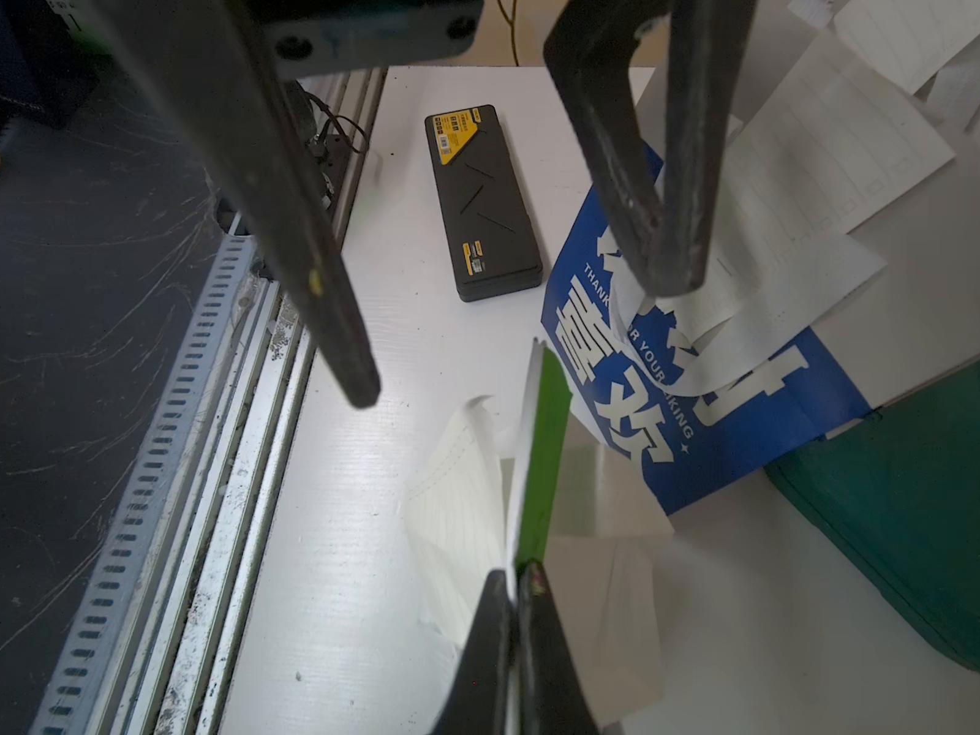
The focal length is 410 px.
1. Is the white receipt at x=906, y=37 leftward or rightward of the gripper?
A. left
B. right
B.
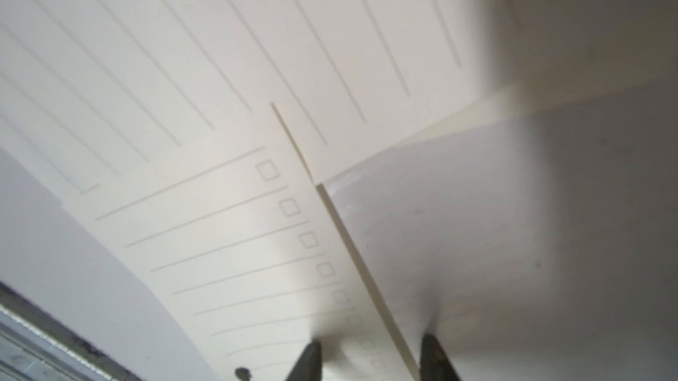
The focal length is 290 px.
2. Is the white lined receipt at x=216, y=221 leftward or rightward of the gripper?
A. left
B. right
A.
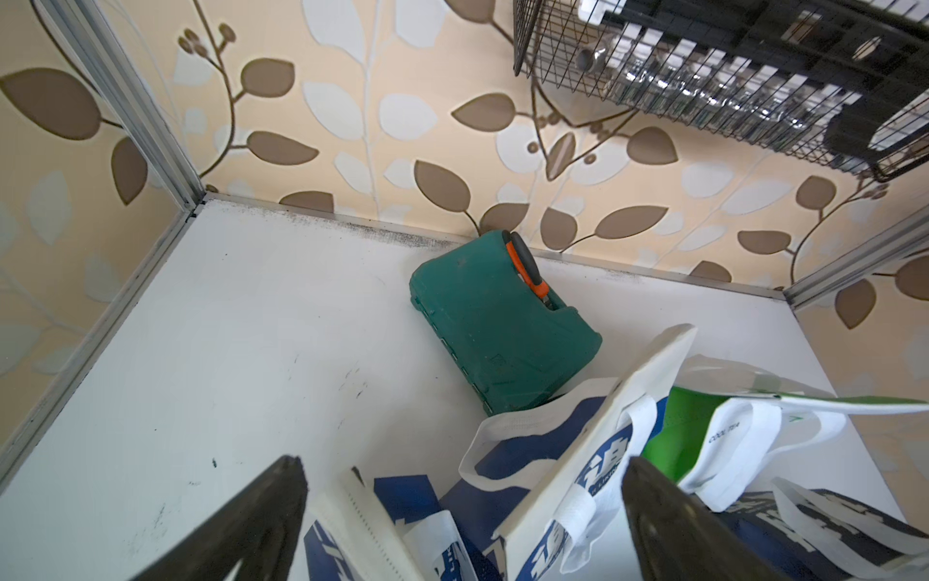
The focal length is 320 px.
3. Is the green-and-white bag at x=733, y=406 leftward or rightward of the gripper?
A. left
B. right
B.
